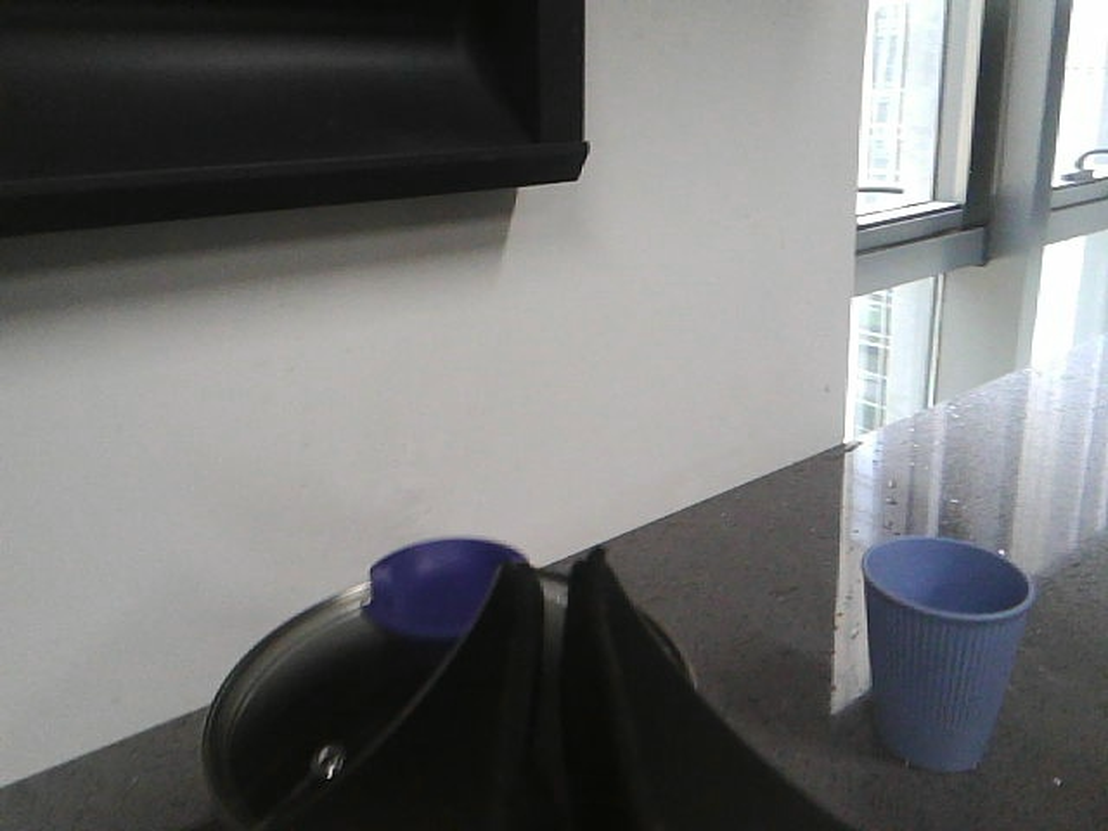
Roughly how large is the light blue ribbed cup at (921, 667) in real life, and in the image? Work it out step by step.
True size ≈ 12.1 cm
Endpoints: (895, 754), (960, 540)
Apparent size = sqrt((960 - 895)^2 + (754 - 540)^2) = 224 px
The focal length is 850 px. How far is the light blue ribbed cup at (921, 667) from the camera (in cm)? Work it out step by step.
Distance = focal length * true size / apparent size = 850 * 12.1 / 224 = 45.9 cm
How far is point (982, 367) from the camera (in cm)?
166.5
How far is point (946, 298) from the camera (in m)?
1.677
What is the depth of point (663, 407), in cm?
69.5
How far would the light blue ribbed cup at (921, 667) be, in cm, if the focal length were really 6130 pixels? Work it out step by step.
Distance = focal length * true size / apparent size = 6130 * 12.1 / 224 = 331.1 cm
